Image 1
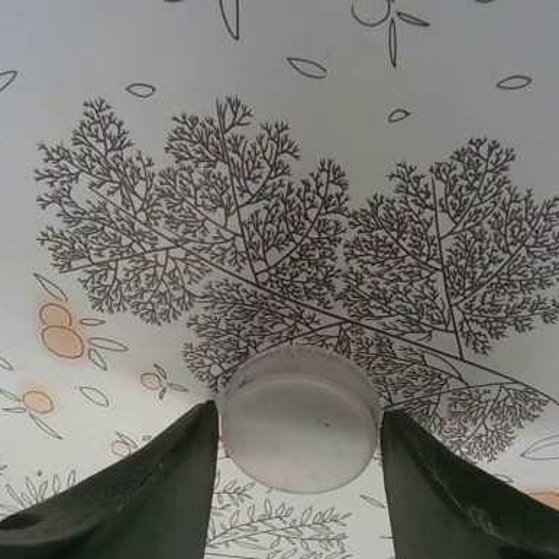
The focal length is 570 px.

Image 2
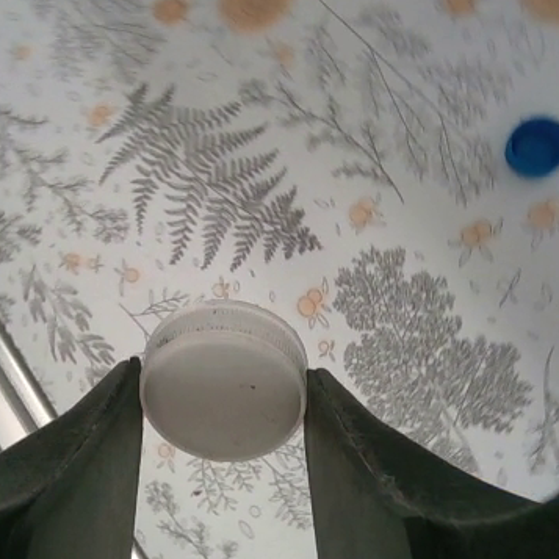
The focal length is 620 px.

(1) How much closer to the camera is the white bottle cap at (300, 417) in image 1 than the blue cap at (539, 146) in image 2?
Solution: 189 mm
